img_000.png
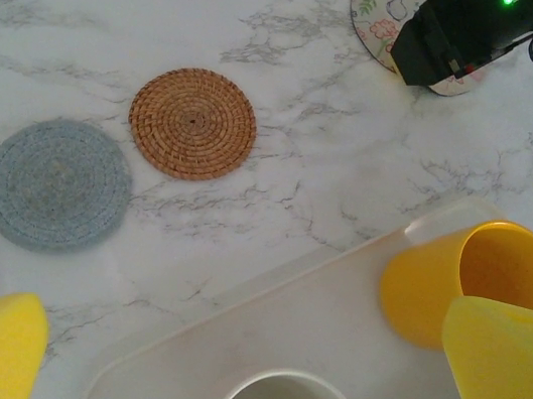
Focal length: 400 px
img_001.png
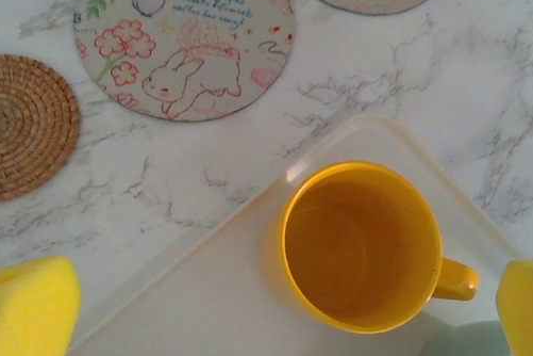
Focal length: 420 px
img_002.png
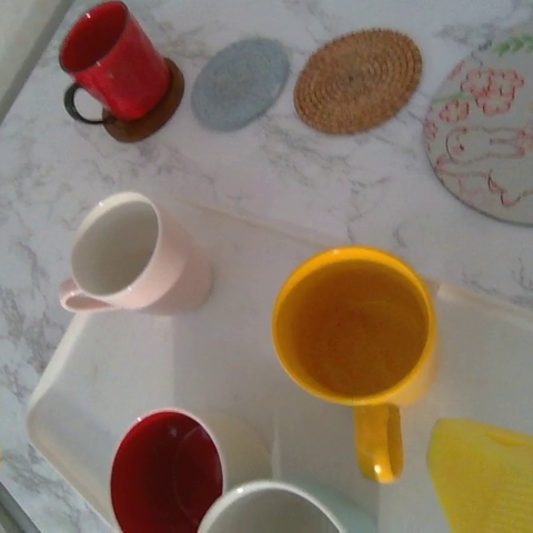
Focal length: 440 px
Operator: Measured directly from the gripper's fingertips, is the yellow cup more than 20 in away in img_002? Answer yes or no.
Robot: No.
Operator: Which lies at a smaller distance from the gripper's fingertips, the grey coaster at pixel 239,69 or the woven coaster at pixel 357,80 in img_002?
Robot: The woven coaster.
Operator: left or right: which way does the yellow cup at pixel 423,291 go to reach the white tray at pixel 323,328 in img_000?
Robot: Left.
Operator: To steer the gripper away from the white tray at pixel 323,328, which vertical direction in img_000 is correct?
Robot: Up.
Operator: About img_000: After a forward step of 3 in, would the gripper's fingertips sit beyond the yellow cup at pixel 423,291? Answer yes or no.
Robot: No.
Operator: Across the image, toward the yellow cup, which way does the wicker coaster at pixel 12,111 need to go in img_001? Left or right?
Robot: Right.
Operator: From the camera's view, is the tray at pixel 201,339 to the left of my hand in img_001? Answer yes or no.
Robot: Yes.
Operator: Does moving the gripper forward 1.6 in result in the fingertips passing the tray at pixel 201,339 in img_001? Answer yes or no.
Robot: No.
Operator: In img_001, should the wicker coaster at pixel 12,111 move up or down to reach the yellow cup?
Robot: Down.
